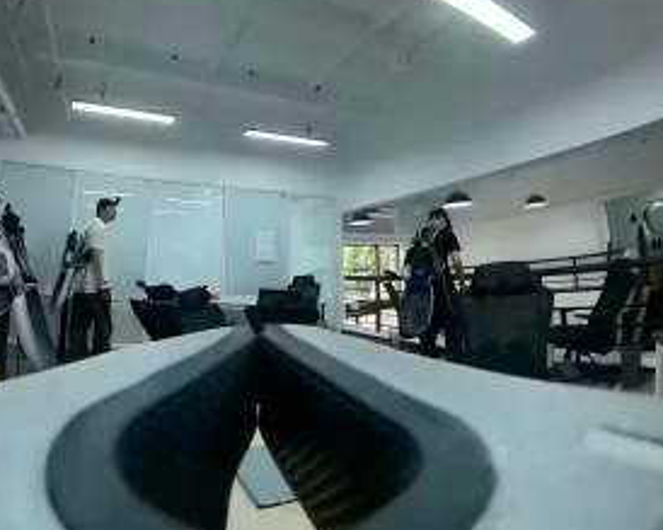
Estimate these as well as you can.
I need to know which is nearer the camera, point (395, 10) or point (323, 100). Point (395, 10) sits closer.
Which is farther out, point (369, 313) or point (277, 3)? Point (369, 313) is more distant.
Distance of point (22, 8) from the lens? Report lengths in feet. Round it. Depth: 7 ft.
